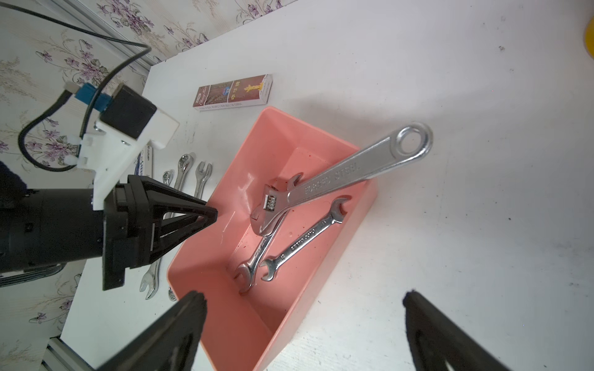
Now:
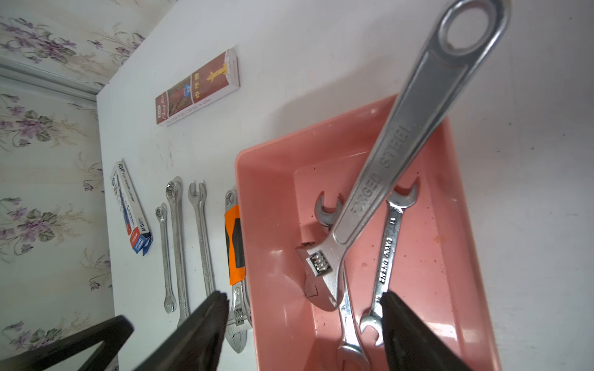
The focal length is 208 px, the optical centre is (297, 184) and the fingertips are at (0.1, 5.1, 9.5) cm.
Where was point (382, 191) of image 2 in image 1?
[326, 190]
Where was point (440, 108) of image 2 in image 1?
[373, 170]
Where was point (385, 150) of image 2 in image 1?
[340, 169]
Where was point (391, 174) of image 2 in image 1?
[334, 185]
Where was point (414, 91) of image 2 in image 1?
[370, 151]
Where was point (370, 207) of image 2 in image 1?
[315, 195]
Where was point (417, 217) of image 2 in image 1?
[336, 231]
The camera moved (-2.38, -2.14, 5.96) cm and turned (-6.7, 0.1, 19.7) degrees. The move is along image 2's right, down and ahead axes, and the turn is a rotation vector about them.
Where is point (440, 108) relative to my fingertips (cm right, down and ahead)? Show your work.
Match in image 1: (373, 170)
Lens distortion: small
Corrected for the turn = (373, 170) rotated by (6.7, -0.1, -19.7) degrees = (361, 120)
Shift in x = 361 - 440 = -79 px
Pixels from centre = 361 - 297 = 64 px
Depth = (focal length * move right - pixels from centre * move ahead) / shift = (208 * (-2.38) - 64 * 5.96) / (-79) = (-495.04 - 381.44) / (-79) = -876.48 / (-79) = 11.1 cm
Right of the camera ~ 7.6 cm
Down from the camera ~ -3.8 cm
From the fingertips = (right, down, depth) - fingertips = (7.6, -3.8, 11.1) - (0.1, 5.1, 9.5) = (7.5, -8.9, 1.6) cm
Between the fingers? no
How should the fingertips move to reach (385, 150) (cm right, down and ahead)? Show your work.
Match in image 1: (340, 169)
Lens distortion: small
Corrected for the turn = (340, 169) rotated by (6.7, -0.1, -19.7) degrees = (329, 131)
Shift in x = 329 - 385 = -56 px
Pixels from centre = 329 - 297 = 32 px
Depth = (focal length * move right - pixels from centre * move ahead) / shift = (208 * (-2.38) - 32 * 5.96) / (-56) = (-495.04 - 190.72) / (-56) = -685.76 / (-56) = 12.2 cm
Right of the camera = (x - centre x) * depth / focal length = (385 - 297) * 12.2 / 208 = 5.2 cm
Down from the camera = (y - centre y) * depth / focal length = (150 - 184) * 12.2 / 208 = -2.0 cm
From the fingertips = (right, down, depth) - fingertips = (5.2, -2.0, 12.2) - (0.1, 5.1, 9.5) = (5.1, -7.1, 2.7) cm
Between the fingers? no
